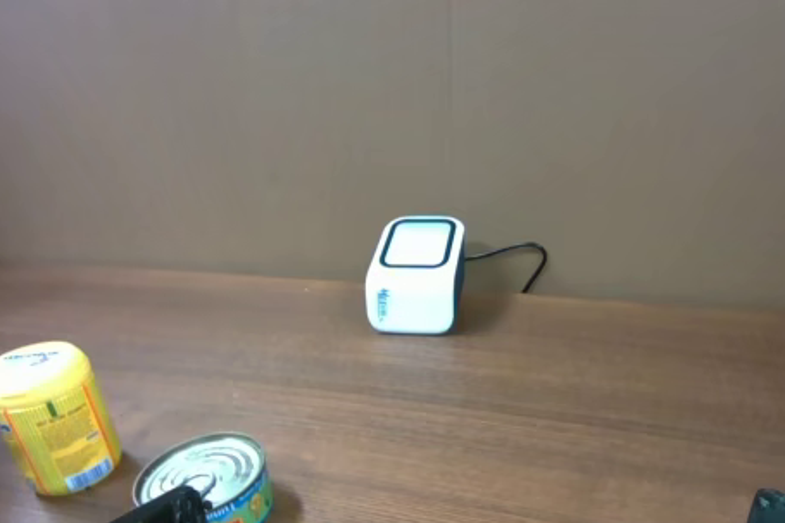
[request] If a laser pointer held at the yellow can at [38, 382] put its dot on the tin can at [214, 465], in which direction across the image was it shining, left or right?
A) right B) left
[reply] A)
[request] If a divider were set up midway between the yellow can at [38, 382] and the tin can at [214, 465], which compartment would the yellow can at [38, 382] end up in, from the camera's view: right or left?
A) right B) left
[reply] B)
